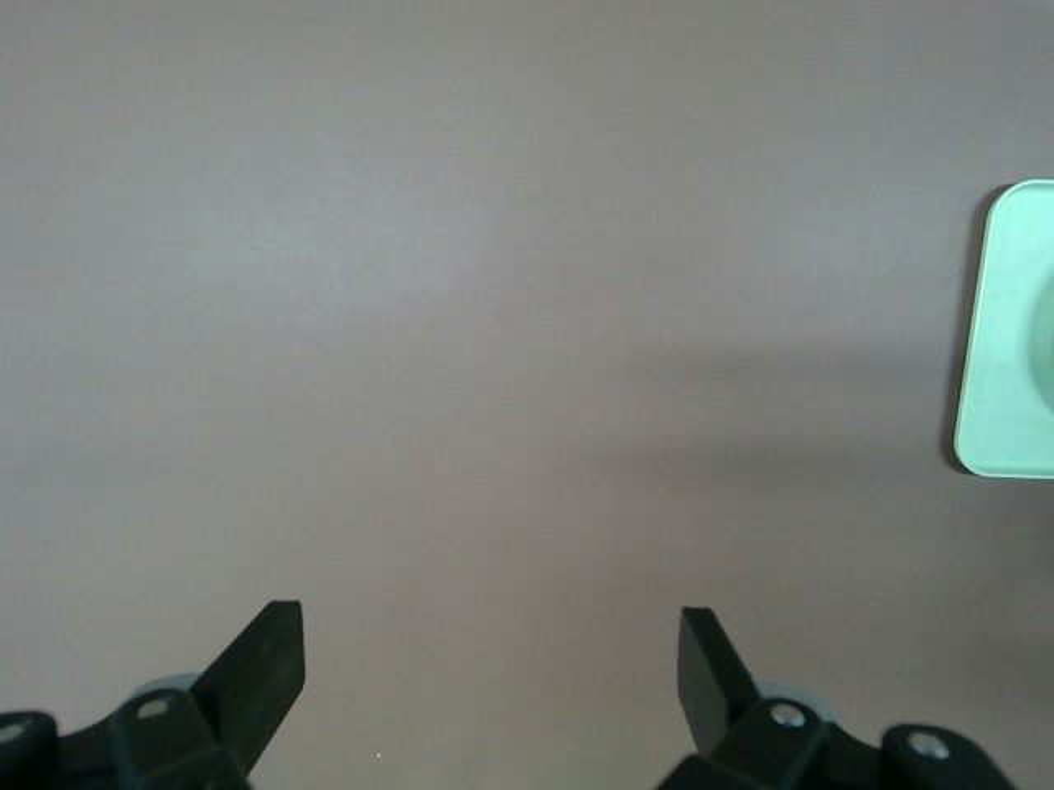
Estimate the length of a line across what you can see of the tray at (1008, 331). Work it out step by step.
Physical span ~ 25.8 cm
Edge pixels: (1003, 191), (1003, 476)
Apparent span = 476 - 191 = 285 px
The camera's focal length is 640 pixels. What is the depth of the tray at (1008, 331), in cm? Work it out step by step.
Depth = focal length * physical span / apparent span = 640 * 25.8 / 285 = 57.9 cm
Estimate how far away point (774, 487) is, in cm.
60.7
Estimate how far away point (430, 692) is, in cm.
64.9
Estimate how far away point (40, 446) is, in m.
0.619
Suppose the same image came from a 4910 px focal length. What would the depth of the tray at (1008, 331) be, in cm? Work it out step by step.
Depth = focal length * physical span / apparent span = 4910 * 25.8 / 285 = 444.5 cm
